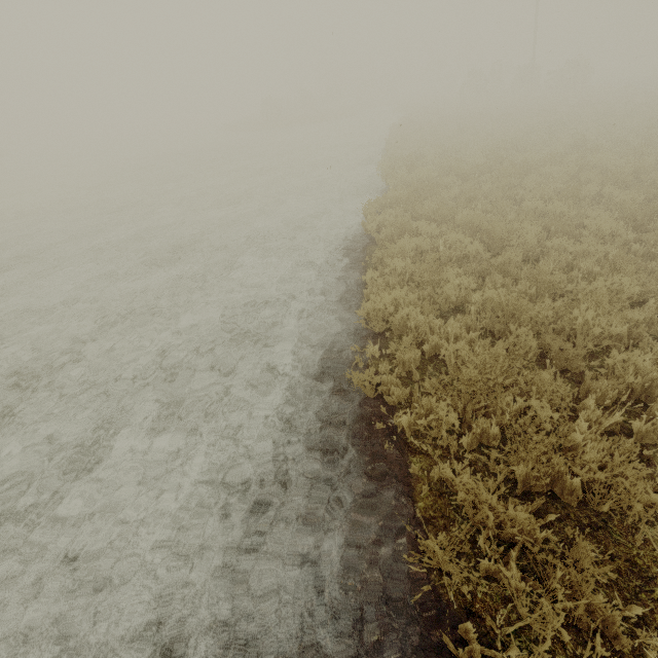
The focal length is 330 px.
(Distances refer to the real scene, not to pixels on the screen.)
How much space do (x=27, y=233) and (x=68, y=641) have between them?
14.5 m

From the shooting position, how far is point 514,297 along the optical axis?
4.29 m

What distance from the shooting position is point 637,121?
1380 cm

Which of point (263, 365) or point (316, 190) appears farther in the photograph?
point (316, 190)

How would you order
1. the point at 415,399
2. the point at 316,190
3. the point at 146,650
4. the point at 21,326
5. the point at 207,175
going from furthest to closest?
the point at 207,175, the point at 316,190, the point at 21,326, the point at 415,399, the point at 146,650

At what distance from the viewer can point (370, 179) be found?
44.2ft

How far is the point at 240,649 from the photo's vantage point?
97.4 inches

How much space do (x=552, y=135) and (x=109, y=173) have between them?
26127mm

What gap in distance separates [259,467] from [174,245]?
810 centimetres

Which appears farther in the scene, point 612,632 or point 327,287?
point 327,287

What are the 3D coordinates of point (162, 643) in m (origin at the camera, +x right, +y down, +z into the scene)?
(-1.31, 2.47, 2.59)

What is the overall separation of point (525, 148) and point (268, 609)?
1575cm

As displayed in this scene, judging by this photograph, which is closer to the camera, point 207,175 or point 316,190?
point 316,190

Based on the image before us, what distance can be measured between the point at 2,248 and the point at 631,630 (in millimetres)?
16479

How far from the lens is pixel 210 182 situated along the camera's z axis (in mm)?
16578

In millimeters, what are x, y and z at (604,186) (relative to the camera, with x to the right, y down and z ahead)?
(7060, -3655, 8445)

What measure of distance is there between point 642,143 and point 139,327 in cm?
1474

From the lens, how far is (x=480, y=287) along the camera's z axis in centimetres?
584

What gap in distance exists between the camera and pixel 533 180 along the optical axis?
31.1 feet

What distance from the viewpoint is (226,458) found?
3820 millimetres

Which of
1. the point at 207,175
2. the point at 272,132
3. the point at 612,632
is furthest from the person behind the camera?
the point at 272,132

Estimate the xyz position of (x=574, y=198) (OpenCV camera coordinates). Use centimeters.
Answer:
(555, -294, 744)
